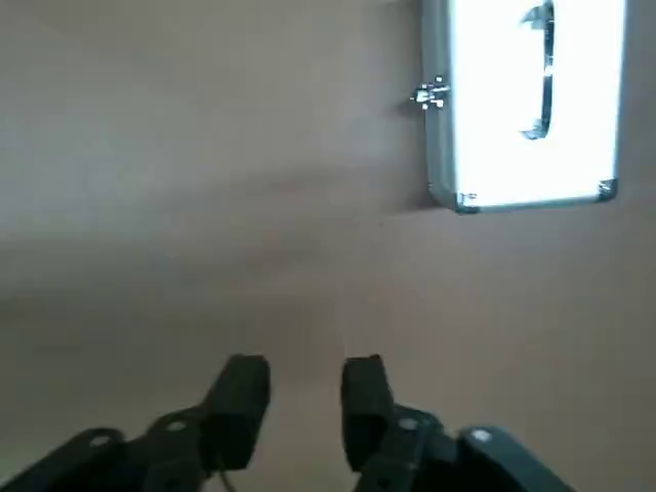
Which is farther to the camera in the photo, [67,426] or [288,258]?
[67,426]

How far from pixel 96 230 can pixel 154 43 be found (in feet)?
0.92

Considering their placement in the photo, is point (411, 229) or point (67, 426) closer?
point (411, 229)

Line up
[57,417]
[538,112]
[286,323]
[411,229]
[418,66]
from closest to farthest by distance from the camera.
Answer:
[538,112] < [418,66] < [411,229] < [286,323] < [57,417]

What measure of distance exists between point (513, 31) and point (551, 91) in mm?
69

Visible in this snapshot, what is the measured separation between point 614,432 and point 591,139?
0.49 meters

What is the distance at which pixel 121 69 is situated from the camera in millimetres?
529

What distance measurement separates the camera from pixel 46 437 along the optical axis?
27.24 inches

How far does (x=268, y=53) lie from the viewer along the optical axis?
0.51 m

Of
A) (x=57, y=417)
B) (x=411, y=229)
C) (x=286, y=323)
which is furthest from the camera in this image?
(x=57, y=417)

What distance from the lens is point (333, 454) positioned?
664mm

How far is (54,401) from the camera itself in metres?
0.67

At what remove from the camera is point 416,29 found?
0.49m

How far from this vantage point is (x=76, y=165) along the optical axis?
0.57 metres

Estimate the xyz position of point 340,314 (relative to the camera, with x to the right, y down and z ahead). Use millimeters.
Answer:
(14, 96, 598)

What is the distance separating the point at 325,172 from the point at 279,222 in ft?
0.32

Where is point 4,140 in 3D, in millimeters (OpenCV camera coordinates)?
(-470, -157, 566)

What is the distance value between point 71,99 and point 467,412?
0.75 m

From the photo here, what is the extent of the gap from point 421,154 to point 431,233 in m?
0.11

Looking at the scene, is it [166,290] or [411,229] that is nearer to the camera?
[411,229]

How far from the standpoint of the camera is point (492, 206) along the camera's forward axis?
1.331 ft

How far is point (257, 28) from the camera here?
504 mm

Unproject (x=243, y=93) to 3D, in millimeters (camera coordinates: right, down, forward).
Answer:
(-117, -209, 526)
